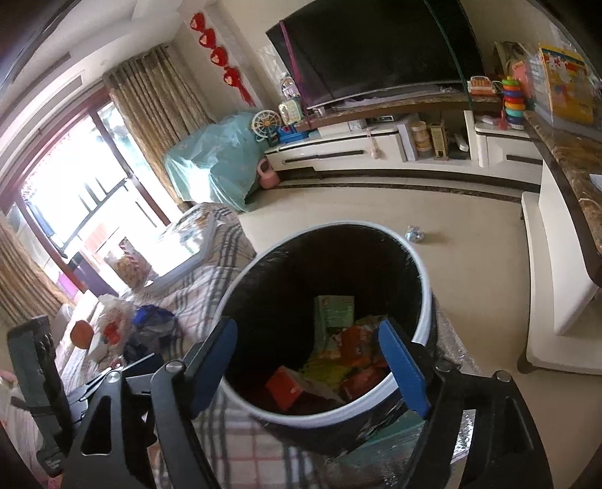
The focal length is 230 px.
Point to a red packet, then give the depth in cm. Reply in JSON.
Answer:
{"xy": [284, 387], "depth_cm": 20.8}

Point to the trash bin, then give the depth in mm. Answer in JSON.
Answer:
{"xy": [423, 278], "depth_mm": 150}

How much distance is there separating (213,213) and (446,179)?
43.80 inches

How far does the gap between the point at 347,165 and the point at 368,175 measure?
146mm

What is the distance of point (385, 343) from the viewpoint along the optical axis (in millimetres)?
102

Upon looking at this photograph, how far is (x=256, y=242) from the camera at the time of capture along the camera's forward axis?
54.81 inches

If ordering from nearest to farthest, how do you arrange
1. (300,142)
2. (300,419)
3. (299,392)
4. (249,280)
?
(300,419), (299,392), (249,280), (300,142)

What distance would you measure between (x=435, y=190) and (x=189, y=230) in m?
1.093

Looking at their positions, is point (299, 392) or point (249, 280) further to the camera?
point (249, 280)

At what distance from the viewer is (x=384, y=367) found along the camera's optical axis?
243 mm

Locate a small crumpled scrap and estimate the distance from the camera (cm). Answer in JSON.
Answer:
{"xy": [414, 233], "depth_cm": 84.7}

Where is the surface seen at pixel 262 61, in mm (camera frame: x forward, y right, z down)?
(1407, -365, -1665)

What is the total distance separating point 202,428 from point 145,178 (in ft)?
9.080

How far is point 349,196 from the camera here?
4.320 ft

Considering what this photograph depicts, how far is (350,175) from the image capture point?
1.436 metres

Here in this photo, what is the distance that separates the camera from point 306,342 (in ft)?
1.012

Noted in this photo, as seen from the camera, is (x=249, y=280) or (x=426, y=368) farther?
(x=249, y=280)

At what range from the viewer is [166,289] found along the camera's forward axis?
1.251 feet

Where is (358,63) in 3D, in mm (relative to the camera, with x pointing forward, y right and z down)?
(937, 293, -1099)

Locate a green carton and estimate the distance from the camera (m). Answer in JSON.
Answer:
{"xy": [334, 312], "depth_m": 0.295}

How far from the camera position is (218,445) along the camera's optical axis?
0.137 meters
